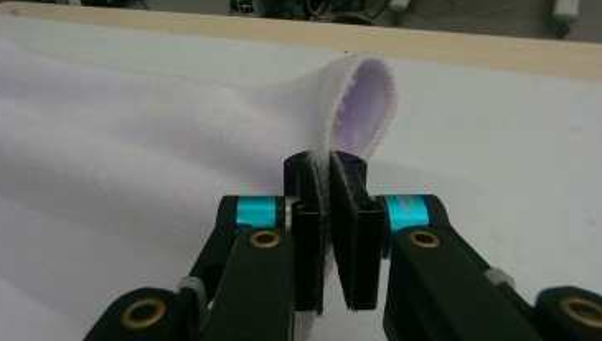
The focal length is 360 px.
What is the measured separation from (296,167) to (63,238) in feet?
0.644

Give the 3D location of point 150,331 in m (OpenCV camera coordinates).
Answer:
(-0.022, 0.024, 0.052)

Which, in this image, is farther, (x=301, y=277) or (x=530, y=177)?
(x=530, y=177)

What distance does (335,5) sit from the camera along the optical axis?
1.695 metres

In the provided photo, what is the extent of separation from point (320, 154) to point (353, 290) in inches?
1.90

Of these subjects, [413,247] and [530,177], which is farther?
[530,177]

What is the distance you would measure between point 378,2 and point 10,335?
174.9 centimetres

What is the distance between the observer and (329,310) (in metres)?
0.172

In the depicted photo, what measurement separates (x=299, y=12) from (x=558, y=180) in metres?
1.704

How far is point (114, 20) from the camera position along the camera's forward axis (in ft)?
1.503

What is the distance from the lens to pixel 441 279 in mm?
61

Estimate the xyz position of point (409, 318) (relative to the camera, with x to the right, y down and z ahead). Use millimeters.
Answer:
(21, 29, 71)

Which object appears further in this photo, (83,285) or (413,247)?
(83,285)

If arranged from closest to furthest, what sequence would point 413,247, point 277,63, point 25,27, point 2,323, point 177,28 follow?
point 413,247 < point 2,323 < point 277,63 < point 177,28 < point 25,27

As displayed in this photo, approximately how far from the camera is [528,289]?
16.6 cm

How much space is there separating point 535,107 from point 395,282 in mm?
216

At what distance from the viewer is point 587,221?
0.182 m

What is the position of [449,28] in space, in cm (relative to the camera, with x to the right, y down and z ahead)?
(56.8, -54.5, 139.5)

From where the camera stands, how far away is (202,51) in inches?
13.64

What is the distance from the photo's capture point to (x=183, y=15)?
0.434 m

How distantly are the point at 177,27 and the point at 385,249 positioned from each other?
0.411 metres

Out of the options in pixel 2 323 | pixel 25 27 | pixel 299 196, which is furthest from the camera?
pixel 25 27

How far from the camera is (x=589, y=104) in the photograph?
23.0 centimetres
